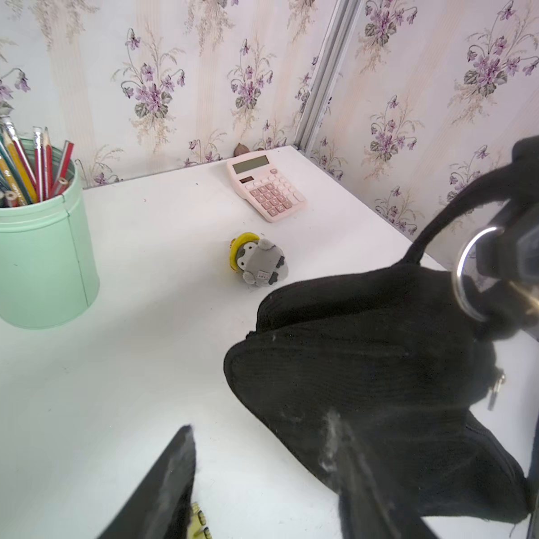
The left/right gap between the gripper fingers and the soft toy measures 15 millimetres left.
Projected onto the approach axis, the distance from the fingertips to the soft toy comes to 311 millimetres.
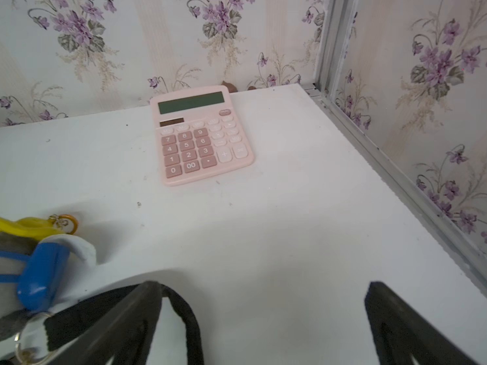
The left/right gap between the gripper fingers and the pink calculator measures 77 millimetres left.
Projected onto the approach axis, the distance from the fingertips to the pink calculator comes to 212 millimetres.
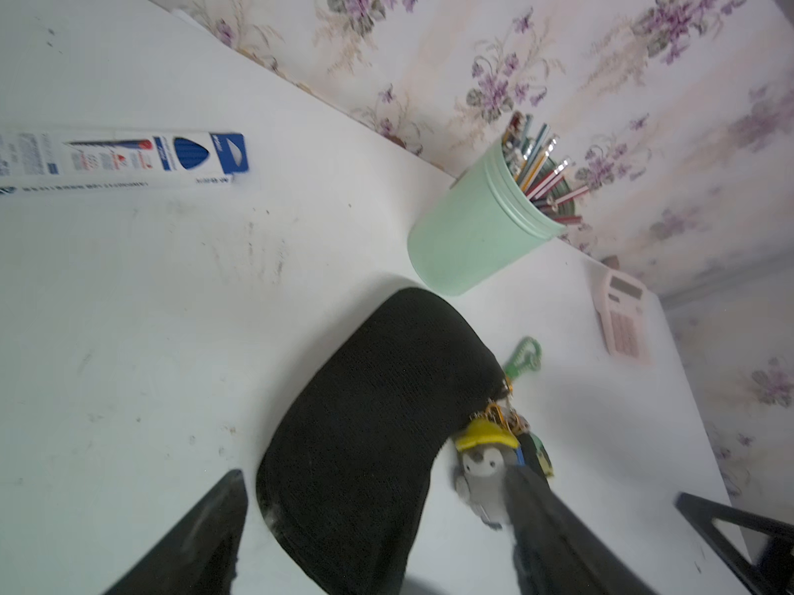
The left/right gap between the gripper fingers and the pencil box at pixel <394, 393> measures 13 millimetres right.
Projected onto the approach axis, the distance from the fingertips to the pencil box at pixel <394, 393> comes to 168 millimetres.
